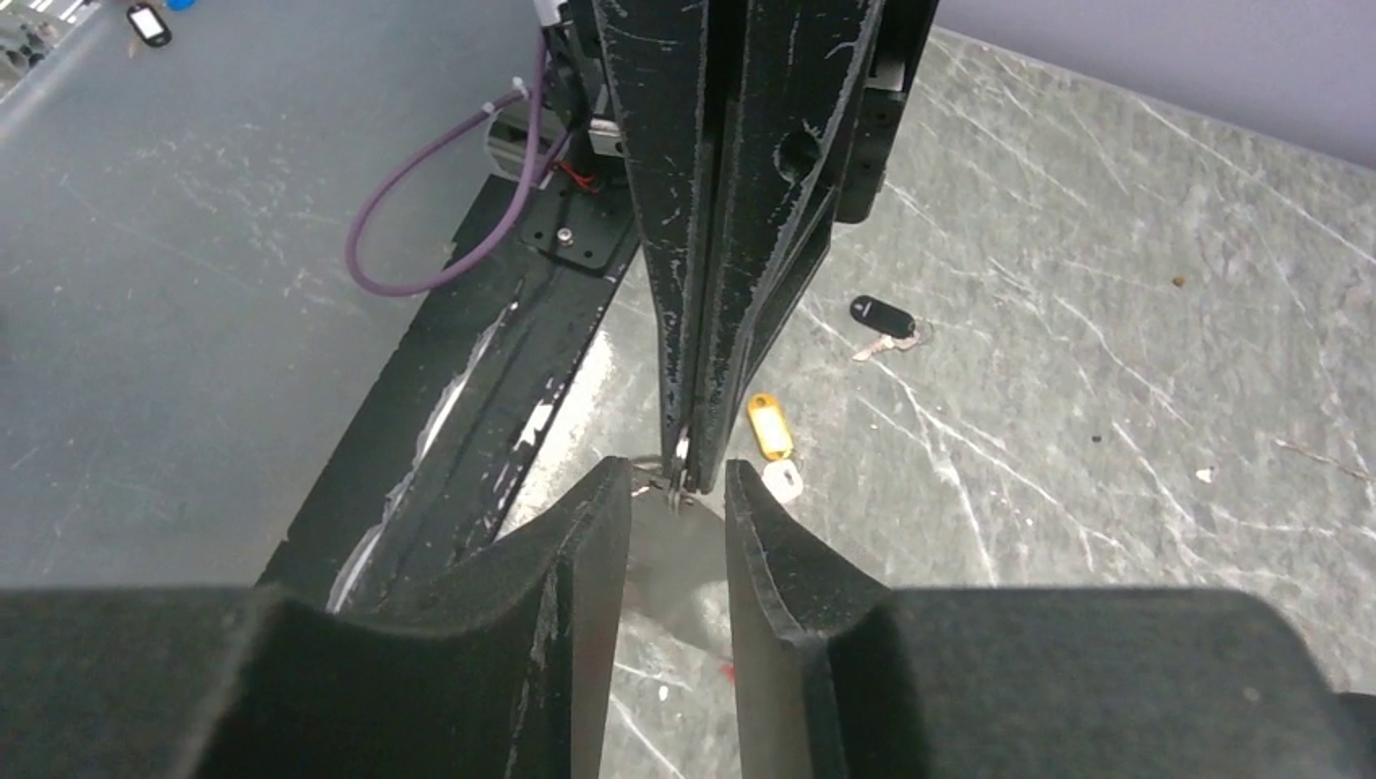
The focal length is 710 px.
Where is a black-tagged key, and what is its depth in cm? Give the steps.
Position in the image: (877, 315)
Edges: (852, 302), (914, 333)
Size in pixels = sqrt((914 - 852)^2 + (333 - 302)^2) = 69 px
Actual size ≈ 5.1 cm
Distance = focal length * actual size / size in pixels = 710 * 5.1 / 69 = 52.5 cm
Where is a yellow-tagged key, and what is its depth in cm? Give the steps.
Position in the image: (761, 409)
Edges: (758, 394), (781, 458)
Size in pixels = sqrt((781 - 758)^2 + (458 - 394)^2) = 68 px
Actual size ≈ 4.7 cm
Distance = focal length * actual size / size in pixels = 710 * 4.7 / 68 = 49.1 cm
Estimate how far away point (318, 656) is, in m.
0.037
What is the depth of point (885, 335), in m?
0.514
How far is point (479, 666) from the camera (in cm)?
5.2
